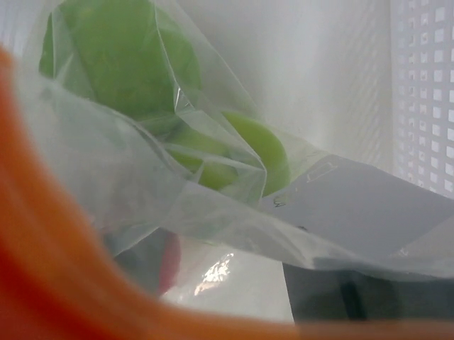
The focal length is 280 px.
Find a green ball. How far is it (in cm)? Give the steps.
Position in the image: (118, 53)
Edges: (50, 15), (197, 90)
Apparent size = sqrt((197 - 50)^2 + (90 - 15)^2) = 165 px
Actual size: about 9.4 cm
Depth = focal length * actual size / apparent size = 280 * 9.4 / 165 = 16.0 cm
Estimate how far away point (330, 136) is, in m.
0.219
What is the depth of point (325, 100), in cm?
21.0
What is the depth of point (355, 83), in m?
0.211
